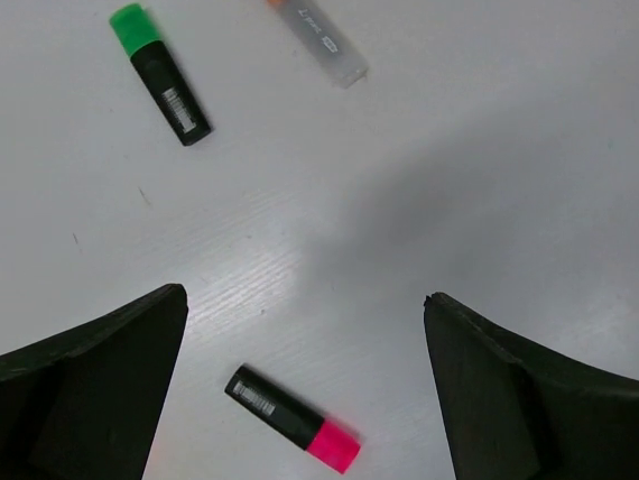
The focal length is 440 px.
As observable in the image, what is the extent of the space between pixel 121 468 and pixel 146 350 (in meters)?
0.029

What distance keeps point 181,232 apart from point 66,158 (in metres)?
0.107

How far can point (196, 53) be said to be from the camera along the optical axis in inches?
12.82

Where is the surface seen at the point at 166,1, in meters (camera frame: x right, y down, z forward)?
(-0.113, -0.176, 0.327)

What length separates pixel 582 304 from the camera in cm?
30.5

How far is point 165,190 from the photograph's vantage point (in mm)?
329

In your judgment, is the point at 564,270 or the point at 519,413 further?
the point at 564,270

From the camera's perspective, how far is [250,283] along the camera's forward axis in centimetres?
32.5

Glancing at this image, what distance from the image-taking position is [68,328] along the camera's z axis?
0.338m

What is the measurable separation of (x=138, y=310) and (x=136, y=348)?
0.035 feet

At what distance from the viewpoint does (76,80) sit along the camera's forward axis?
1.096 ft

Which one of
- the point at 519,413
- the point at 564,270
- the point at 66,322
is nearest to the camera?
the point at 519,413

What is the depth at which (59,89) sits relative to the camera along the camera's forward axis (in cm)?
33.5

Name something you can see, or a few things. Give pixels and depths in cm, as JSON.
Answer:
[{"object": "pink-ended marker", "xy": [295, 421], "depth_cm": 31.0}]

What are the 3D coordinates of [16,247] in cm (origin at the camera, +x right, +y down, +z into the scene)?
(-23.6, 0.6, 34.0)

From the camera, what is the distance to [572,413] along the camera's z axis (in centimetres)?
6.1

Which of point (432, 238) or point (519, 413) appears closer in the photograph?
point (519, 413)

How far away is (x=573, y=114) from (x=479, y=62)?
0.244 ft
